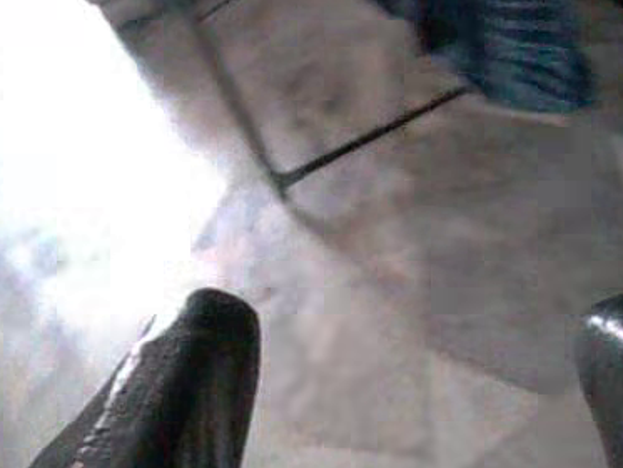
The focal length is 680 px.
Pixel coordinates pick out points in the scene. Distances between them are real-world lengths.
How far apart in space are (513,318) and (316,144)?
0.445m

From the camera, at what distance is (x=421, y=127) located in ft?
3.344

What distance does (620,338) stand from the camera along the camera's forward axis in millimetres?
83

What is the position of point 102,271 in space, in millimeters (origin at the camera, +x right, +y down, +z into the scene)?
(-305, 59, 1027)

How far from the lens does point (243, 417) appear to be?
9.1cm

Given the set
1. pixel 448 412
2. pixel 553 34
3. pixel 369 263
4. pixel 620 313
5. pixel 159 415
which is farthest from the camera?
pixel 369 263

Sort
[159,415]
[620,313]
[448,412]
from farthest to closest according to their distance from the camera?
[448,412], [620,313], [159,415]

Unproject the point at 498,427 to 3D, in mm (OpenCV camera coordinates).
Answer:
(202, 209, 695)

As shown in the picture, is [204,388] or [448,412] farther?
[448,412]

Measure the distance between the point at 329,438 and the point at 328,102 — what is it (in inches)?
23.43

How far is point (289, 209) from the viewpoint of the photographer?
0.991 meters

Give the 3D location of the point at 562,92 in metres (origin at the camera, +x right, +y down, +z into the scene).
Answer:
(0.169, -0.095, 0.444)

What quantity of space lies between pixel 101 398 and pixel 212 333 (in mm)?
17

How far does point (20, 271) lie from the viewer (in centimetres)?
108.2

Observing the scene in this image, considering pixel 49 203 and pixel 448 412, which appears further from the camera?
pixel 49 203

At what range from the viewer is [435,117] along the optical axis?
1.024 metres

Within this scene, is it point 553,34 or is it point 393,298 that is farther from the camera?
point 393,298

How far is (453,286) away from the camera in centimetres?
82.9

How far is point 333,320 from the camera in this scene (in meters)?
0.847

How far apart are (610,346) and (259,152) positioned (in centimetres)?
89.1

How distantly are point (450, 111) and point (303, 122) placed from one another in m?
0.244

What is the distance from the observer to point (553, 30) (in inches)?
16.62

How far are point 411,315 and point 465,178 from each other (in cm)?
22.8
